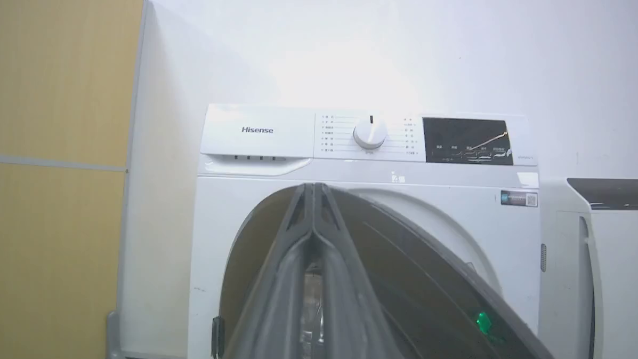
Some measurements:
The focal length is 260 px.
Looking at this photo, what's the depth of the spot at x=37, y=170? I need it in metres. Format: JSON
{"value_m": 0.636}
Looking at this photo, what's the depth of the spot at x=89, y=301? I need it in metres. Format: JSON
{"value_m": 0.820}
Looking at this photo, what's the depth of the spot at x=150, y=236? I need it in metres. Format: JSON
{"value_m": 0.938}
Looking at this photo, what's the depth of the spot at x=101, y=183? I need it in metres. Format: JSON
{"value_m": 0.842}
